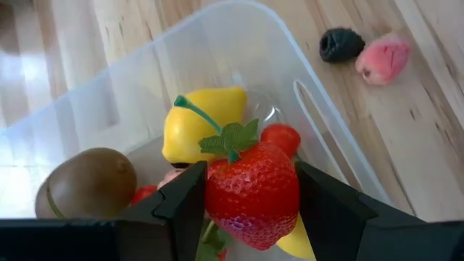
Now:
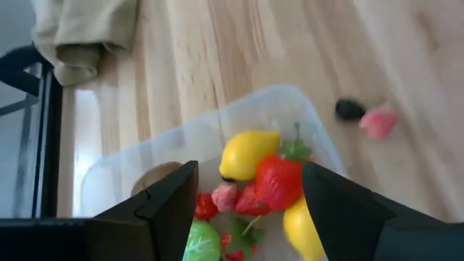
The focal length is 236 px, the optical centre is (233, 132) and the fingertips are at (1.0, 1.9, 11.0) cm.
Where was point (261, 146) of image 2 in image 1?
[219, 108]
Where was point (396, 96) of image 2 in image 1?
[404, 21]
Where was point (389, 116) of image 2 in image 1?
[399, 48]
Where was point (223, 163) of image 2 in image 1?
[166, 142]
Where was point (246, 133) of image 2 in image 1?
[194, 93]
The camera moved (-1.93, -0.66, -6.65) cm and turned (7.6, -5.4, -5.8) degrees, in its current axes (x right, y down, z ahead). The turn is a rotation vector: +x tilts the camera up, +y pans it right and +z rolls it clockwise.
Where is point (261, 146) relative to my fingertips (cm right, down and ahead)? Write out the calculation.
Same point in image 1: (219, 108)
Lens distortion: small
Without the rotation = (219, 108) rotated by (-7.6, 5.4, 5.8) degrees = (242, 139)
Disparity in x = 242 − 261 = -19 px
Pixels from centre = 242 − 233 = 9 px
Depth = (focal length × move right − pixels from centre × move ahead) ÷ disparity = (236 × (-1.93) − 9 × (-6.65)) ÷ (-19) = (-455.48 − (-59.85)) ÷ (-19) = -395.63 ÷ (-19) = 20.8 cm
Right of the camera = (x − centre x) × depth ÷ focal length = (261 − 233) × 20.8 ÷ 236 = 2.5 cm
Down from the camera = (y − centre y) × depth ÷ focal length = (146 − 132) × 20.8 ÷ 236 = 1.2 cm
Offset = (right, down, depth) − fingertips = (2.5, 1.2, 20.8) − (1.0, 1.9, 11.0) = (1.5, -0.7, 9.8) cm
Is that point where the fingertips would close? no
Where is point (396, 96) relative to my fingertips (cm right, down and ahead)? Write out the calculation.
Same point in image 1: (404, 21)
Lens distortion: small
Without the rotation = (404, 21) rotated by (-7.6, 5.4, 5.8) degrees = (440, 69)
Disparity in x = 440 − 396 = 44 px
Pixels from centre = 440 − 233 = 207 px
Depth = (focal length × move right − pixels from centre × move ahead) ÷ disparity = (236 × (-1.93) − 207 × (-6.65)) ÷ 44 = (-455.48 − (-1376.55)) ÷ 44 = 921.07 ÷ 44 = 20.9 cm
Right of the camera ≈ 14.6 cm
Down from the camera ≈ -3.3 cm
Offset = (right, down, depth) − fingertips = (14.6, -3.3, 20.9) − (1.0, 1.9, 11.0) = (13.6, -5.2, 9.9) cm
Is that point where the fingertips would close? no
